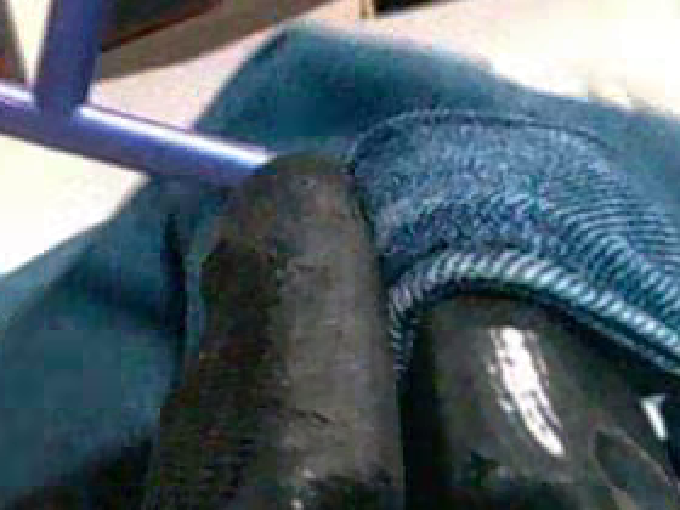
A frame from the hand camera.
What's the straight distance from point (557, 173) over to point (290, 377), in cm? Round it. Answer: Roughly 3 centimetres.
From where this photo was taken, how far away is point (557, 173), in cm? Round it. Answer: Roughly 8 centimetres.
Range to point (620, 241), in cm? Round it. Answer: Roughly 7 centimetres.
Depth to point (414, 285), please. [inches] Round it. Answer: Roughly 3 inches.
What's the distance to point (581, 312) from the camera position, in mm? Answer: Roughly 70 millimetres.
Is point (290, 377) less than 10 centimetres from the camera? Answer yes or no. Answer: Yes.
